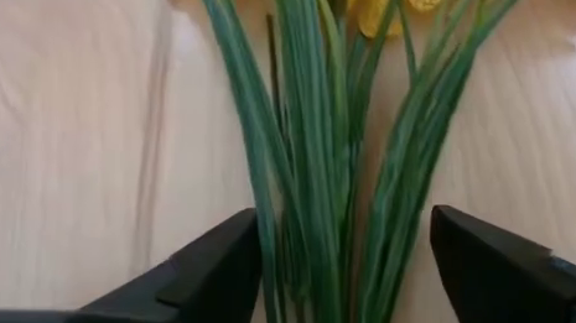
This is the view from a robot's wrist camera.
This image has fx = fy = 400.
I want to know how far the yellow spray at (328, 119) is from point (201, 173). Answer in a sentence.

I'd say 3.7 centimetres.

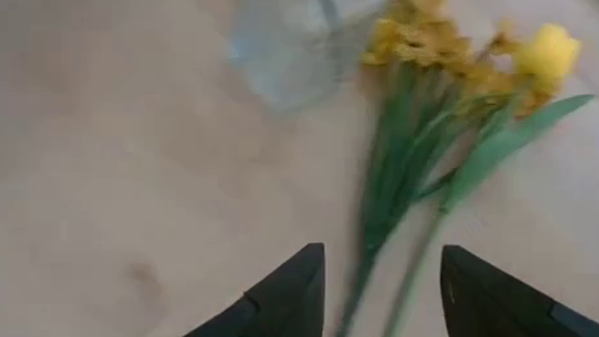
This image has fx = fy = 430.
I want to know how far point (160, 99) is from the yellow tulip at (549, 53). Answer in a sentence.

I'd say 24.7 centimetres.

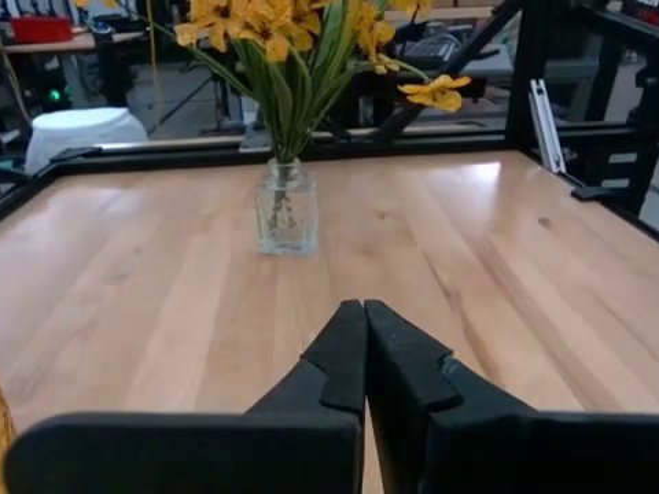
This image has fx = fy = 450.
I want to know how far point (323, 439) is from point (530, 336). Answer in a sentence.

I'd say 33.0 centimetres.

